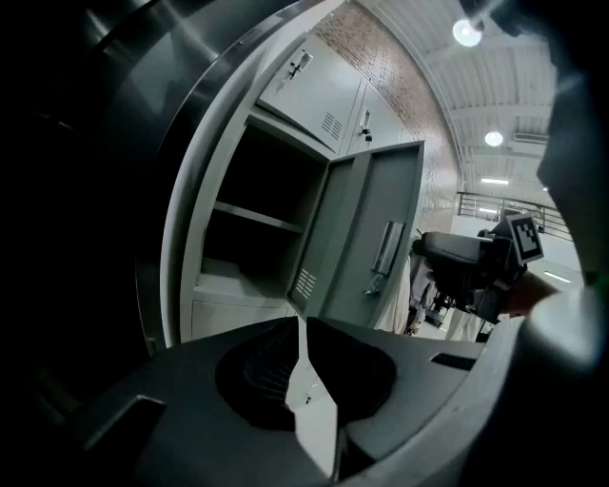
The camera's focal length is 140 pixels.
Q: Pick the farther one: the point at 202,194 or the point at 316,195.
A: The point at 316,195
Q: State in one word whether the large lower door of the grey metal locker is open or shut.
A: Open
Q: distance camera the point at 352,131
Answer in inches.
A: 15.3 inches
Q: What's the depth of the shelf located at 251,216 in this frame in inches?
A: 11.9 inches
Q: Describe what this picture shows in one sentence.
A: A fisheye view past a dark gripper shows a grey metal locker with an open compartment, beside a brick wall in a large room with ceiling lights.
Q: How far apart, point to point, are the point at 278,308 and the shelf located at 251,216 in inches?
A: 10.6 inches
